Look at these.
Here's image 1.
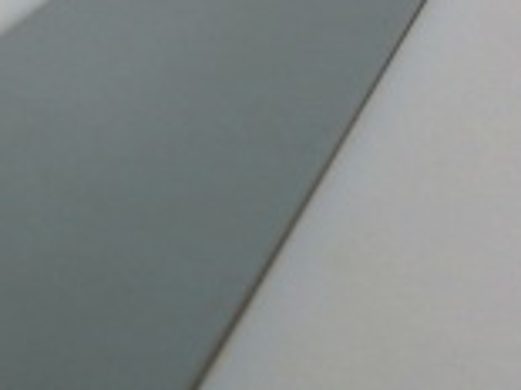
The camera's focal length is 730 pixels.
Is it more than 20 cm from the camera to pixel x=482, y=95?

Nope.

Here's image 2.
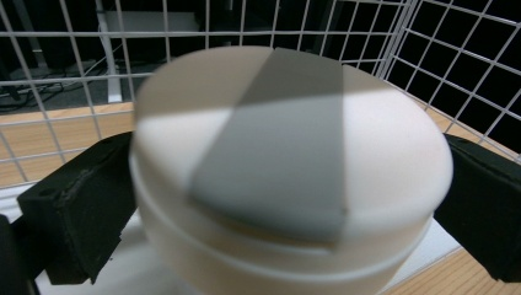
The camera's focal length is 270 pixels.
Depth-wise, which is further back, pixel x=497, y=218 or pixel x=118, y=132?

Pixel x=118, y=132.

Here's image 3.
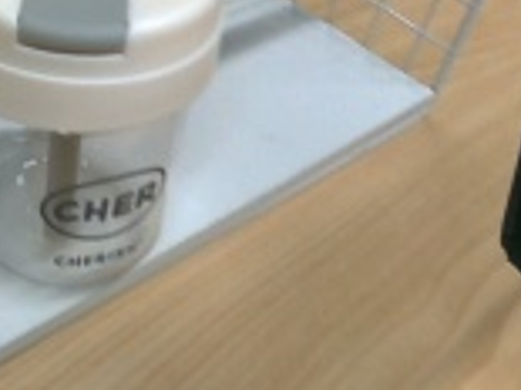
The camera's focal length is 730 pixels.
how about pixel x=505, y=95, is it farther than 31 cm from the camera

Yep.

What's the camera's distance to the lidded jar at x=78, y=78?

16.8 cm.

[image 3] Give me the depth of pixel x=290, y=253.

30.8 cm.

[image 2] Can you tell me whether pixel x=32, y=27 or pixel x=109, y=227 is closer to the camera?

Pixel x=109, y=227.

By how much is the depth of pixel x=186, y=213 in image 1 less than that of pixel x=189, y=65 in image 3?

12.5 cm.

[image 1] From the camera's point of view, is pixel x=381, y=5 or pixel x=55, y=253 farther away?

Pixel x=381, y=5.

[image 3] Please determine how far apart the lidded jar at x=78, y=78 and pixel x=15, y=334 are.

10.4 cm.

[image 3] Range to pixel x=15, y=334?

23.2 cm.

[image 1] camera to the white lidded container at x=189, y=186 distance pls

6.2 cm.

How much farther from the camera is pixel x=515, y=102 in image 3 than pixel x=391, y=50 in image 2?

16.3 cm.

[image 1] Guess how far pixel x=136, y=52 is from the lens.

6.9 cm.

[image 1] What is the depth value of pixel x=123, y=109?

6.4 cm.

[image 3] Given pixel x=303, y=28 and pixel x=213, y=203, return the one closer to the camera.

Pixel x=213, y=203.

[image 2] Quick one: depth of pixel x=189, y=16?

161.3 cm.

